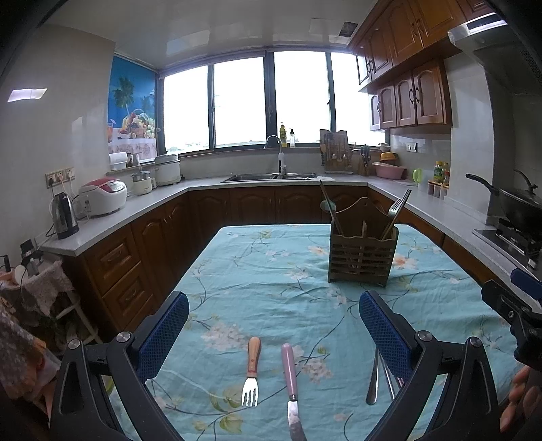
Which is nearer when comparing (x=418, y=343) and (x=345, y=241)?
(x=418, y=343)

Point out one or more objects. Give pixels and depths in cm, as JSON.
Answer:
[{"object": "pink handle", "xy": [291, 384], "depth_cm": 20.9}, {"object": "pale wooden handle", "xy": [251, 371], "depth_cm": 23.0}, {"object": "turquoise floral tablecloth", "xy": [271, 272], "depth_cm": 47.1}]

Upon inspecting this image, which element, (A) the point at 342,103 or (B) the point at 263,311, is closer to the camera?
(B) the point at 263,311

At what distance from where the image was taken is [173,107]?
1.877 meters

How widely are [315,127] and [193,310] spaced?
196.3 centimetres

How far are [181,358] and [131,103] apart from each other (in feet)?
6.844

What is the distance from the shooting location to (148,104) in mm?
1613

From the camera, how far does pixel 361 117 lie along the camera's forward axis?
180.0cm

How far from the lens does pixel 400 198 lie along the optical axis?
1.045 metres

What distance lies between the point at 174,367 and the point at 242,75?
233.0cm

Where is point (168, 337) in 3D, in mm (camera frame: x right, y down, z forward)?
(-44, 45, 73)

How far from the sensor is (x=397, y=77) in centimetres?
115.8

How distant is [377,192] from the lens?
1314 mm

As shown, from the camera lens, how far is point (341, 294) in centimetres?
38.0

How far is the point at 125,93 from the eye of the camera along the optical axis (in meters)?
1.257

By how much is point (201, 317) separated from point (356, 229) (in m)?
0.335

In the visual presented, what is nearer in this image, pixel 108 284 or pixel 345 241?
pixel 345 241

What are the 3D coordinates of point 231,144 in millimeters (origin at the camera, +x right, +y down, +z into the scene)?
(-427, -839, 1996)
